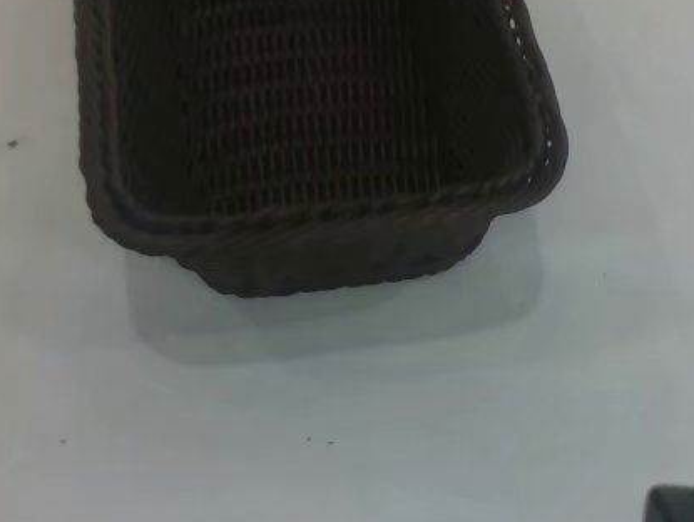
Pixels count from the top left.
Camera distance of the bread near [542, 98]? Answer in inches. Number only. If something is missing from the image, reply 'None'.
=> None
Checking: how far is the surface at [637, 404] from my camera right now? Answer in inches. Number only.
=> 18.5
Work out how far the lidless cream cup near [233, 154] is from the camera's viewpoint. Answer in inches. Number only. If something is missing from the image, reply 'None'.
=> None
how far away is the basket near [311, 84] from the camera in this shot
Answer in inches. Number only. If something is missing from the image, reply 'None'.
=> 21.9
